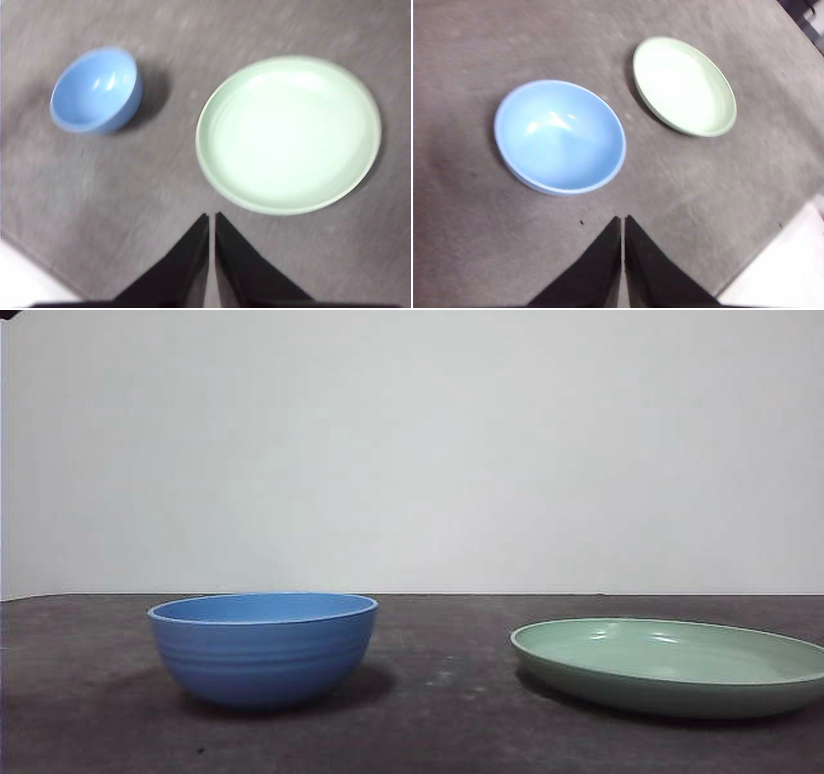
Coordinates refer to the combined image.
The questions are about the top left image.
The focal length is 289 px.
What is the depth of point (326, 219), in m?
0.302
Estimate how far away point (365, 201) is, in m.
0.298
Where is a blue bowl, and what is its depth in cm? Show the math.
Location: (97, 90)
Edge pixels: (54, 88), (142, 92)
Apparent size = √((142 - 54)² + (92 - 88)²) = 88 px
Real size ≈ 13.1 cm
Depth = focal length · real size / apparent size = 289 · 13.1 / 88 = 43.0 cm
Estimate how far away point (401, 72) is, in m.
0.343
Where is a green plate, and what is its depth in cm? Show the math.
Location: (289, 134)
Edge pixels: (195, 135), (381, 135)
Apparent size = 381 - 195 = 186 px
Real size ≈ 20.3 cm
Depth = focal length · real size / apparent size = 289 · 20.3 / 186 = 31.5 cm
